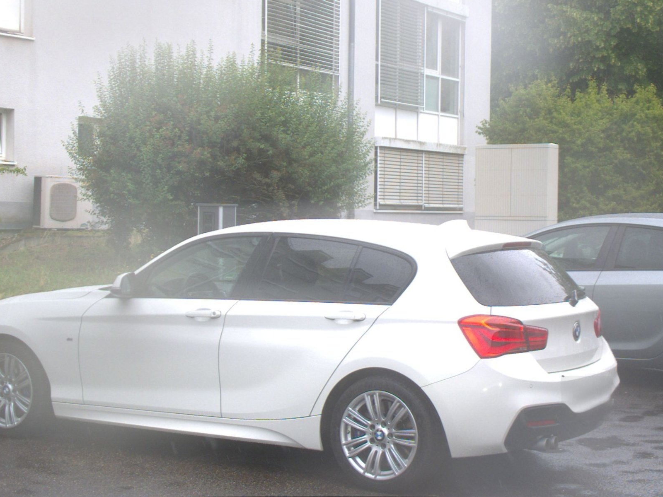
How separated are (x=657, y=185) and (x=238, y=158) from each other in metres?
13.2

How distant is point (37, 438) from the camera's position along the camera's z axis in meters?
8.87

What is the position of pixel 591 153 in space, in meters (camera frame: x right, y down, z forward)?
(4.88, -1.77, 26.67)

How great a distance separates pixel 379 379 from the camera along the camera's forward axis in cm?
783

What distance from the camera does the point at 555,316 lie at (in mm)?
7580

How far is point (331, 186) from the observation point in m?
16.2

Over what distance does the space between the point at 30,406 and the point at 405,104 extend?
68.6ft

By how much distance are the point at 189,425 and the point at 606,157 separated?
19.6 metres

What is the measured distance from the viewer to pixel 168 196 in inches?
597

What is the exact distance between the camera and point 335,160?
52.7 ft

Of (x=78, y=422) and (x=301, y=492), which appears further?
(x=78, y=422)

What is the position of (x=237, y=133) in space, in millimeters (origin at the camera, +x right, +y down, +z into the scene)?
(-1023, -1235, 15382)

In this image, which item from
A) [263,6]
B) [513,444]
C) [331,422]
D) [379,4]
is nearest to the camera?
[513,444]

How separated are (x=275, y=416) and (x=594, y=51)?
33448 mm

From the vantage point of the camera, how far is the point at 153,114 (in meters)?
15.3

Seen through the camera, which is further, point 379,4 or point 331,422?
point 379,4

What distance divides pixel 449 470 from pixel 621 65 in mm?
35502

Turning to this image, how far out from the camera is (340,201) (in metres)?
16.5

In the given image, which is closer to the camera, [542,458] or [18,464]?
[542,458]

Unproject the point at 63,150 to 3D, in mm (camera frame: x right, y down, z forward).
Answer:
(-3730, -1357, 19664)

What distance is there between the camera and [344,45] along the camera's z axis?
87.9 feet

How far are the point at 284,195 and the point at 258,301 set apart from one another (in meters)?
7.68

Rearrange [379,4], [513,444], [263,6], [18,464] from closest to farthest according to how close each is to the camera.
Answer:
1. [513,444]
2. [18,464]
3. [263,6]
4. [379,4]
